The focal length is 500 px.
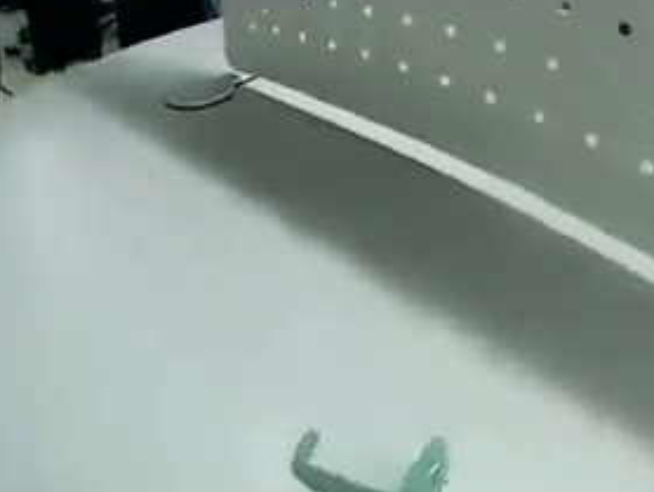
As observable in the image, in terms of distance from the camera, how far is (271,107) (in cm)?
32.0

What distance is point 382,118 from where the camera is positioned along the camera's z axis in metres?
0.27

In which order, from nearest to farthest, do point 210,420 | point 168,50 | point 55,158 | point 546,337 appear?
point 210,420
point 546,337
point 55,158
point 168,50

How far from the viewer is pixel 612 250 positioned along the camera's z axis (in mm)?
203

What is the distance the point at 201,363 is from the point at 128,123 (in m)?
0.22

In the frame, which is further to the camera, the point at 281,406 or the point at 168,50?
the point at 168,50

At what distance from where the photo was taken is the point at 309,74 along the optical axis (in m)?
0.29

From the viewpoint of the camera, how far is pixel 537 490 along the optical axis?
0.403 feet

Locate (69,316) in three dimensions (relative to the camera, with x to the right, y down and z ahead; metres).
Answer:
(-0.106, 0.026, 0.182)

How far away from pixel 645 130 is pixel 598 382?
100 mm

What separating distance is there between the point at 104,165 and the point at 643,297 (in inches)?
11.41

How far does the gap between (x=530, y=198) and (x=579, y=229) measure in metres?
0.03

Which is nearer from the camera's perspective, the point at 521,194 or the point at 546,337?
the point at 546,337

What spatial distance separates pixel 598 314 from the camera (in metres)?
0.17

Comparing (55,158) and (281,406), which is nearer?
(281,406)

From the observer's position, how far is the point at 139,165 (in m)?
0.27

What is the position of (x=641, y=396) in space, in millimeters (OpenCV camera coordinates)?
(110, 52, 144)

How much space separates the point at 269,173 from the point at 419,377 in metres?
0.14

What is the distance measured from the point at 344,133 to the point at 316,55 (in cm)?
5.1

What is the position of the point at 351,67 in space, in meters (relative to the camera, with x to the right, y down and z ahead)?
(0.012, -0.100, 0.267)

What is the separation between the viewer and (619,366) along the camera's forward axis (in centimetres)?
15.5

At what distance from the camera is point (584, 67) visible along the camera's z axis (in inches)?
6.73

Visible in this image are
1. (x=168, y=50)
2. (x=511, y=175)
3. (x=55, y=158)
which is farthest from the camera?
(x=168, y=50)
